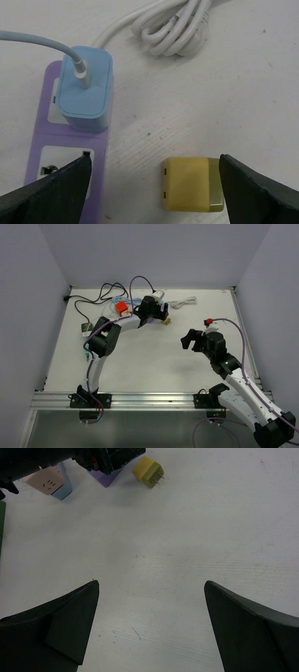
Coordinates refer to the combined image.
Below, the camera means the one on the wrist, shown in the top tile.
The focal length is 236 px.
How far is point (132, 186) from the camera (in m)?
0.189
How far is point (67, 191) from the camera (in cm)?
11.2
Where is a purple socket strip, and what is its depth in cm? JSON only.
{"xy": [47, 154], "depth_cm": 15.4}
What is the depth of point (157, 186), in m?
0.193
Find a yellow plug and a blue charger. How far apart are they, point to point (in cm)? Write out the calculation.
Yellow plug: at (192, 184), depth ≈ 17.3 cm
Blue charger: at (84, 88), depth ≈ 12.7 cm
Offset in the image plane ≈ 9.0 cm
Depth offset = 17.3 - 12.7 = 4.6 cm
Total distance = √(offset in the image plane² + depth offset²) = √(9.0² + 4.6²) = 10.1 cm
